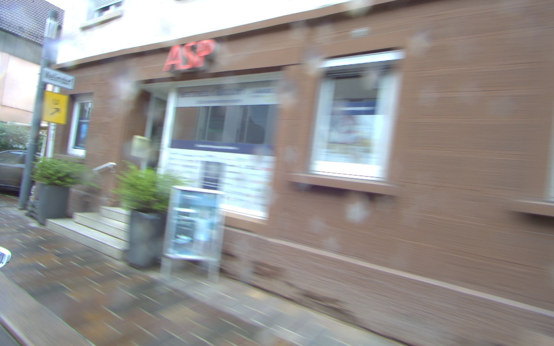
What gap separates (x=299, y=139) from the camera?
3621 mm

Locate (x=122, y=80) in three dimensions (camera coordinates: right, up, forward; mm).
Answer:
(-3101, 1936, 5682)

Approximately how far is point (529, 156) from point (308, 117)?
7.17ft

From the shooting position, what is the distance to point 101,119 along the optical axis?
613cm

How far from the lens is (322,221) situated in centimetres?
338

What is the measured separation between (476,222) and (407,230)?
1.94 ft

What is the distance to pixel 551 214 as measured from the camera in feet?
7.53

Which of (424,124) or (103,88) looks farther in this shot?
(103,88)

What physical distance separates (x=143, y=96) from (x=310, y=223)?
4534 mm

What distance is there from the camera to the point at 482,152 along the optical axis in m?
2.64

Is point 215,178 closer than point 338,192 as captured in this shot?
No

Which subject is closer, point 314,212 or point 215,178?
point 314,212

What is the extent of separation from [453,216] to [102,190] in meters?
6.04

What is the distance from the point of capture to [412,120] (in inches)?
117

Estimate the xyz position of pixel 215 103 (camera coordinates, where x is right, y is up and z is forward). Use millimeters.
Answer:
(-1031, 1217, 4689)

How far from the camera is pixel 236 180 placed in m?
4.45

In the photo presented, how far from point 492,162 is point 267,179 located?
8.49ft

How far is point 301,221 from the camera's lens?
3522 millimetres

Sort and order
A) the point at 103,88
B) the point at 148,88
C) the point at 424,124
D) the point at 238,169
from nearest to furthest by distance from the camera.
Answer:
the point at 424,124 < the point at 238,169 < the point at 148,88 < the point at 103,88

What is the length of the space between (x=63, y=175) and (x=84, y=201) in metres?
0.79

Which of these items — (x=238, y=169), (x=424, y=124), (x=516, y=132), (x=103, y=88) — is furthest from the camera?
(x=103, y=88)

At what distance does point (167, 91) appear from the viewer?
575 centimetres

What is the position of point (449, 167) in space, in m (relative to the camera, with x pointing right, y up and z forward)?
(1.67, 0.12, 2.77)
